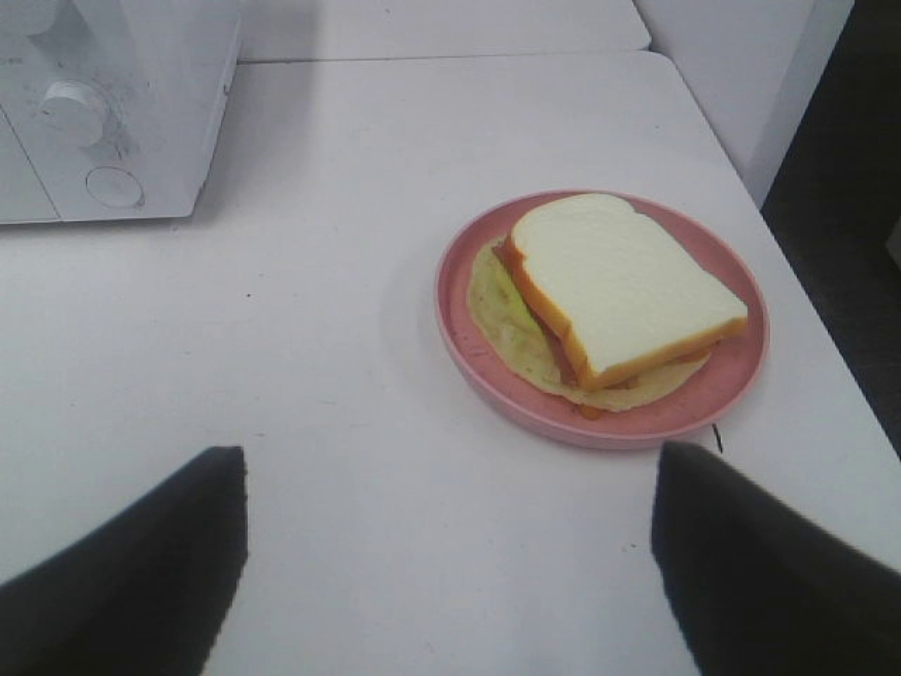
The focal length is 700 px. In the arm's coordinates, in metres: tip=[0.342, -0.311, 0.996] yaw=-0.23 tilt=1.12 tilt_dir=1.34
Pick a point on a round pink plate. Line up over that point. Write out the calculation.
Round pink plate: pixel (479, 359)
Where the gripper would land: below the picture
Offset right in the picture ≈ 0.027 m
Offset up in the picture ≈ 0.224 m
Picture right, in the arm's axes = (cos(yaw), sin(yaw)) = (cos(-0.23), sin(-0.23)) = (0.974, -0.228)
Picture up, in the arm's axes = (-sin(yaw), cos(yaw)) = (0.228, 0.974)
Move = offset right * picture right + offset up * picture up = 0.027 * (0.974, -0.228) + 0.224 * (0.228, 0.974) = (0.077, 0.212) m
Target = tip + move = (0.342, -0.311) + (0.077, 0.212) = (0.419, -0.099) m
Distance to move = sqrt(0.077^2 + 0.212^2) = 0.226 m
Lined up before moving (within 0.02 m)? 0.226 >= 0.02, so no
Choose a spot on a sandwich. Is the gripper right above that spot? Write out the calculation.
Sandwich: pixel (620, 286)
Where the gripper would land: below the picture
Offset right in the picture ≈ 0.107 m
Offset up in the picture ≈ 0.236 m
Picture right, in the arm's axes = (cos(yaw), sin(yaw)) = (cos(-0.23), sin(-0.23)) = (0.974, -0.228)
Picture up, in the arm's axes = (-sin(yaw), cos(yaw)) = (0.228, 0.974)
Move = offset right * picture right + offset up * picture up = 0.107 * (0.974, -0.228) + 0.236 * (0.228, 0.974) = (0.158, 0.205) m
Target = tip + move = (0.342, -0.311) + (0.158, 0.205) = (0.500, -0.106) m
Distance to move = sqrt(0.158^2 + 0.205^2) = 0.259 m
Lined up (within 0.02 m)? 0.259 >= 0.02, so no
